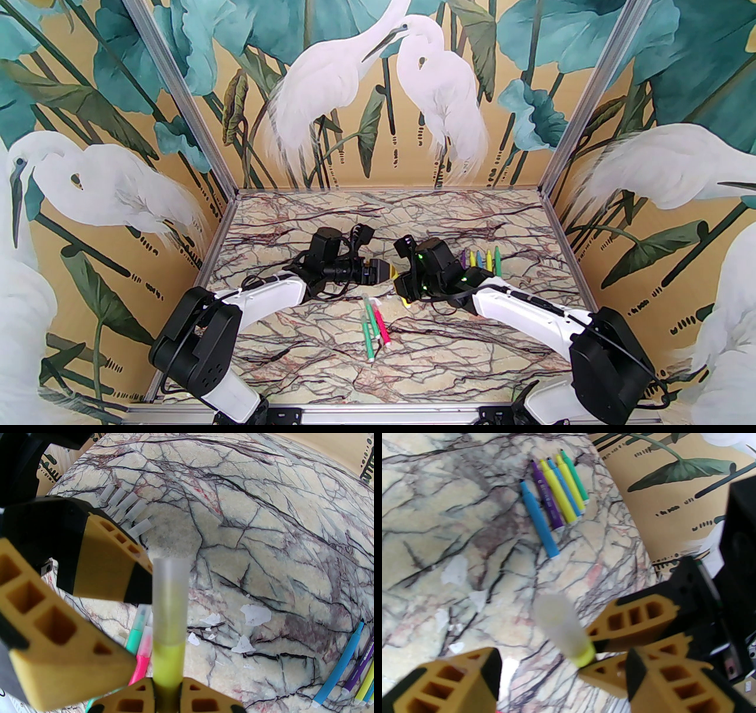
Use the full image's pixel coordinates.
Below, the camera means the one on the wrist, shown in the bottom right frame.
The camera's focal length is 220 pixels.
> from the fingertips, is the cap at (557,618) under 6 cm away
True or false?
True
